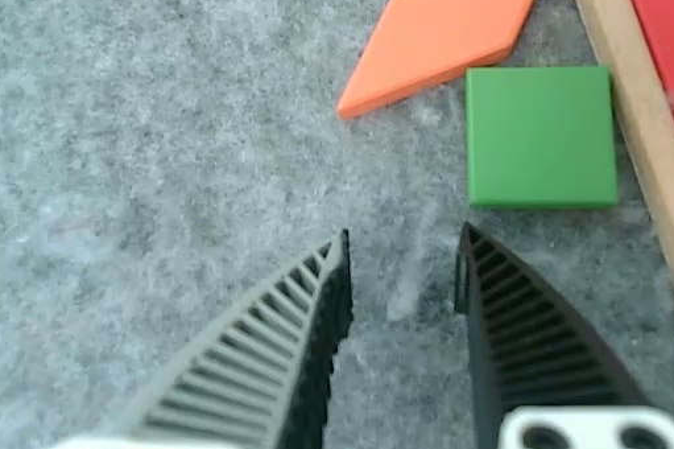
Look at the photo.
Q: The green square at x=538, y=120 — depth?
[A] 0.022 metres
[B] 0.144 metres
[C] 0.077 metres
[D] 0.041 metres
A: [B]
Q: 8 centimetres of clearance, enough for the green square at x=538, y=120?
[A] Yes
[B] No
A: [A]
